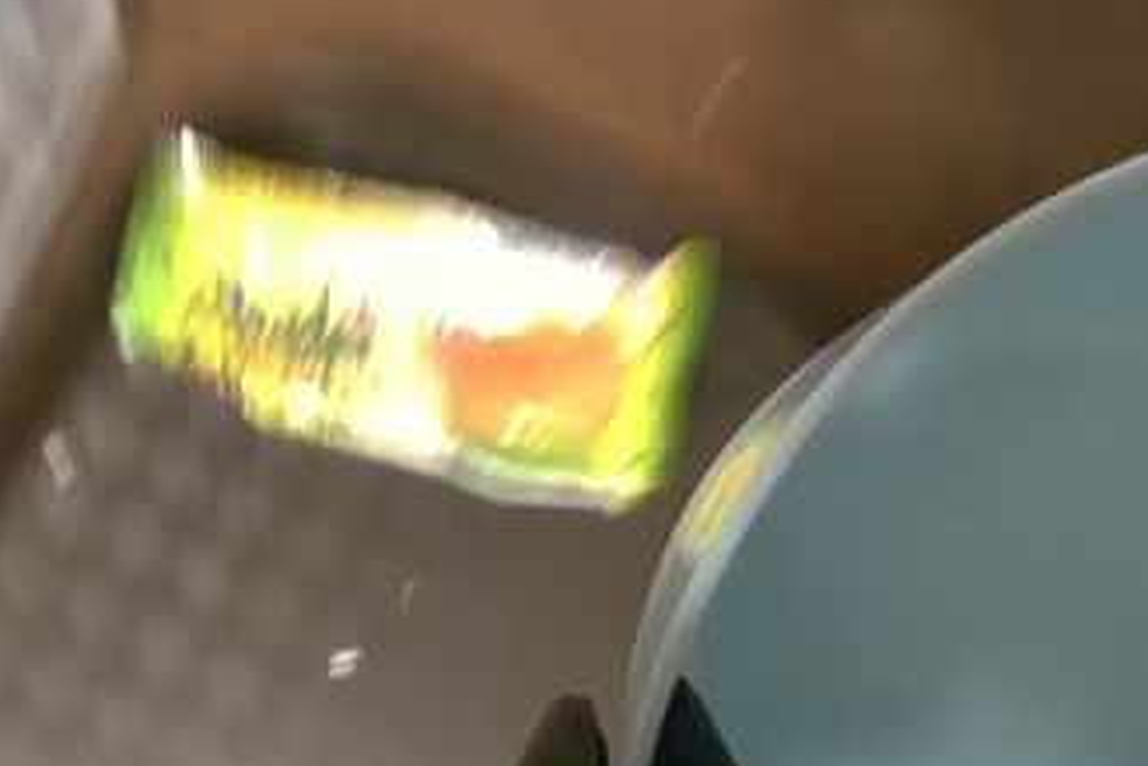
true width of the yellow-green snack wrapper: 6 centimeters
longest extent of the yellow-green snack wrapper: 13 centimeters
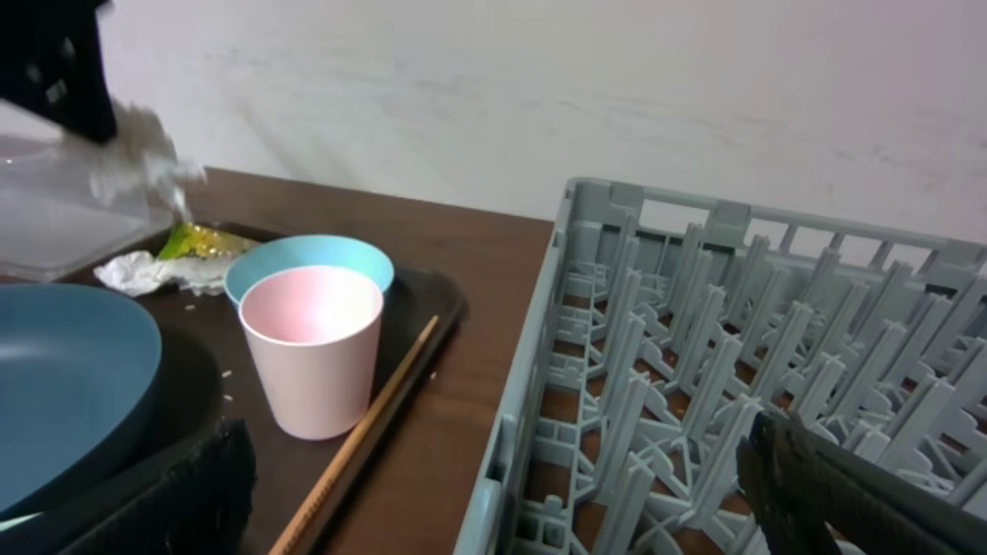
true width of the cup near (x=313, y=306): 6 centimeters
